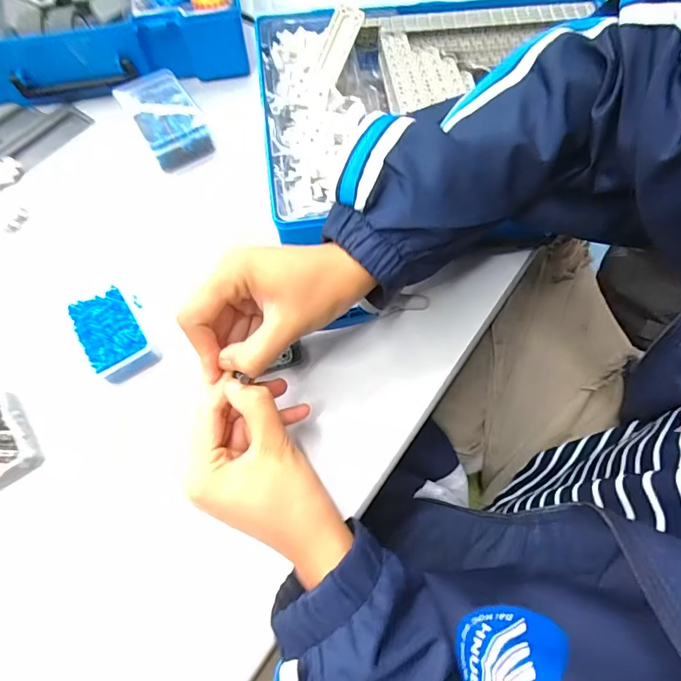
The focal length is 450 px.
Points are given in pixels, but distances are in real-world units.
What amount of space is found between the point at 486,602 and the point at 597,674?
0.074 meters

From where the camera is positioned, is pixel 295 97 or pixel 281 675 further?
pixel 295 97

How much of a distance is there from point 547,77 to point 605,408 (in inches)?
13.22

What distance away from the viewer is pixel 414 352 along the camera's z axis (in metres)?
0.384

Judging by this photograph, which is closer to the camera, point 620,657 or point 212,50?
point 620,657

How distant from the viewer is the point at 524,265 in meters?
0.408

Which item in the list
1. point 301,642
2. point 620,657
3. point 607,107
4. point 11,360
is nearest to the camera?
point 620,657

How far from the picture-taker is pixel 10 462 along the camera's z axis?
30.8cm

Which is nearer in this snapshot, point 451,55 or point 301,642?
point 301,642

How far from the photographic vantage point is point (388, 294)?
1.004ft

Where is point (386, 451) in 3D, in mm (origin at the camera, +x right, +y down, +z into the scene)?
(39, 94, 376)

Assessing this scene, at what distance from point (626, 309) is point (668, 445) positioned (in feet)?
1.448

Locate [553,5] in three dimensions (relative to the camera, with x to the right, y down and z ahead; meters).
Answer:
(0.213, -0.334, 0.444)

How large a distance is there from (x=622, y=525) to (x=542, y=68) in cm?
27.2

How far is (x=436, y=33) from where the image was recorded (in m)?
0.436

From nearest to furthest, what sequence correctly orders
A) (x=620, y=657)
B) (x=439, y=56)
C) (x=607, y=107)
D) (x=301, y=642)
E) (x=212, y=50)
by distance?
1. (x=620, y=657)
2. (x=301, y=642)
3. (x=607, y=107)
4. (x=439, y=56)
5. (x=212, y=50)

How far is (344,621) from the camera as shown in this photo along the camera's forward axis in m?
0.246

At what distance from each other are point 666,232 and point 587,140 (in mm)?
78

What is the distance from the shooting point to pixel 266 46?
0.426 m

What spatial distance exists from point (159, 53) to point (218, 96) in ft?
0.222

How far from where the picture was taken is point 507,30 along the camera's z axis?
445 mm

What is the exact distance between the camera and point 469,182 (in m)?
0.287

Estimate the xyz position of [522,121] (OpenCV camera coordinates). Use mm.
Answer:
(119, -144, 292)
